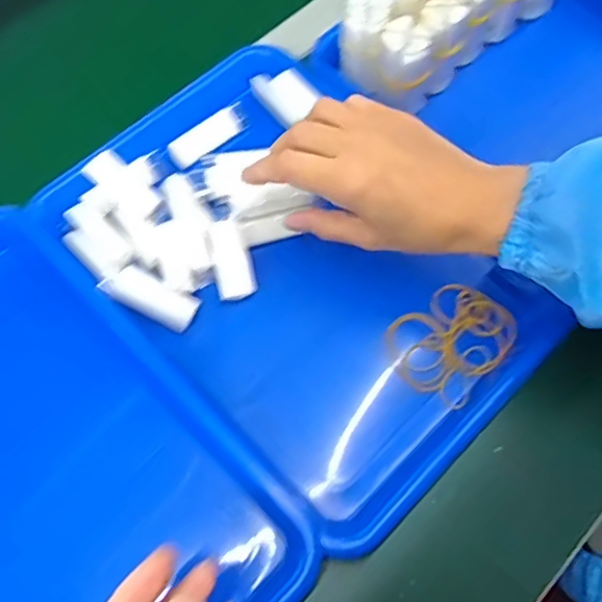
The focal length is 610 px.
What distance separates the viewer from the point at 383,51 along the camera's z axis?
17.24 inches

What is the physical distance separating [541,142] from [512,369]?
272mm

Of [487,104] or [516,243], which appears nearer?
[516,243]

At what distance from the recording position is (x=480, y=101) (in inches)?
22.73

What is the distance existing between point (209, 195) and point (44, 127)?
1.13m

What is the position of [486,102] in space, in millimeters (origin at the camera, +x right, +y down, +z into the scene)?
(176, -188, 577)

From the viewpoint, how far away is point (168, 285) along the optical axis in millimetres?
415

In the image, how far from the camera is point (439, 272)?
0.44 m

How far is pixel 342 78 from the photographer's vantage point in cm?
47.7

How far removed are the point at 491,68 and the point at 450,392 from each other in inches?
12.97

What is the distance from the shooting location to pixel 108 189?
44.0 cm

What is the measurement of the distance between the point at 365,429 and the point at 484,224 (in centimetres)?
15.0

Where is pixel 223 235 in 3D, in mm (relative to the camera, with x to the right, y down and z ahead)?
(-55, -47, 434)

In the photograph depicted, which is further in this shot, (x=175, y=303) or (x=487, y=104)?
(x=487, y=104)

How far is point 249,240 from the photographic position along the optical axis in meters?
0.44

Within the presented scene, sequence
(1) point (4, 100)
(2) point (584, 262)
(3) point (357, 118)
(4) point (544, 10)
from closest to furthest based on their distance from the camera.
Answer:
(2) point (584, 262)
(3) point (357, 118)
(4) point (544, 10)
(1) point (4, 100)

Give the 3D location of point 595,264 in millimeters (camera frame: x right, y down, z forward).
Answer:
(155, -20, 320)

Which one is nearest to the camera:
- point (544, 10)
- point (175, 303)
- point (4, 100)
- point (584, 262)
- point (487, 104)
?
point (584, 262)

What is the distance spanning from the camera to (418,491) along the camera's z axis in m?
0.38

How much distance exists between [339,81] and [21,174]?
101.5cm

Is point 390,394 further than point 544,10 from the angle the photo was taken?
No

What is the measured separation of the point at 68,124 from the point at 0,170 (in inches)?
12.23

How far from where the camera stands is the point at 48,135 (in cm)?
140.9
